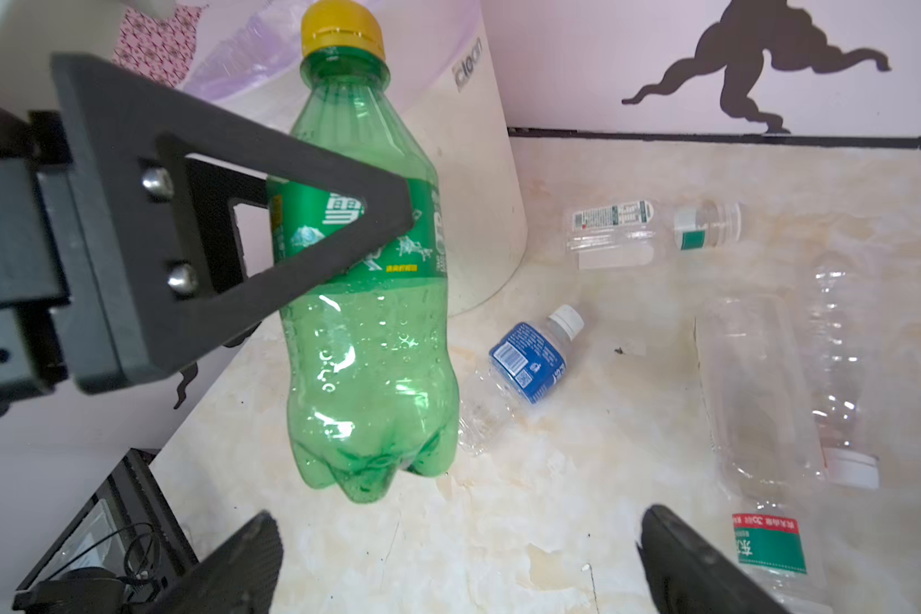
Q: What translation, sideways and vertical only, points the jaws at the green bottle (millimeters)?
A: 28 to the left and 4 up
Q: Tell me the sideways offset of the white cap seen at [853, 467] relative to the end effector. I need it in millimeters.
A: 282 to the right
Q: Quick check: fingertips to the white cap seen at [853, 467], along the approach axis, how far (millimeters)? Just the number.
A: 125
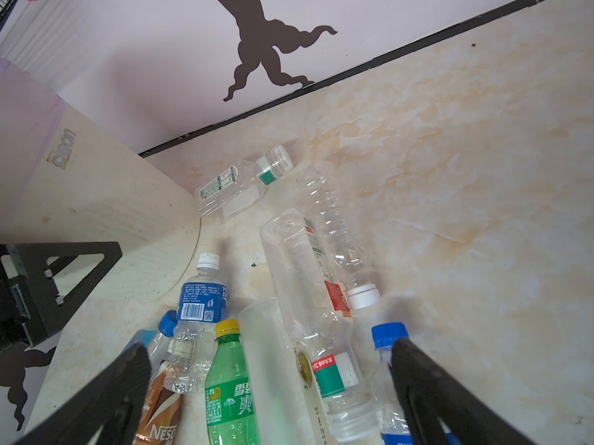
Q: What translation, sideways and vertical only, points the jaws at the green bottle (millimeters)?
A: 39 to the left and 186 down
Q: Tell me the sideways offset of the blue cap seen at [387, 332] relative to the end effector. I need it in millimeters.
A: 107 to the right
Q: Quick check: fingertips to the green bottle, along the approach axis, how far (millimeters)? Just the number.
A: 88
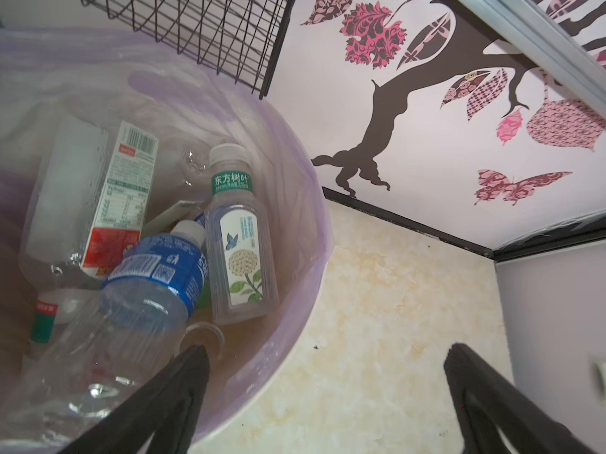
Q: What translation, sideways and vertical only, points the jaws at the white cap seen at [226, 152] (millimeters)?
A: 99 to the left and 25 up
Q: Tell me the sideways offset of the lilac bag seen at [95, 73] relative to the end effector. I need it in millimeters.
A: 178 to the left
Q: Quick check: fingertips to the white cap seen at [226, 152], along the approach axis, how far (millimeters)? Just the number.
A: 203
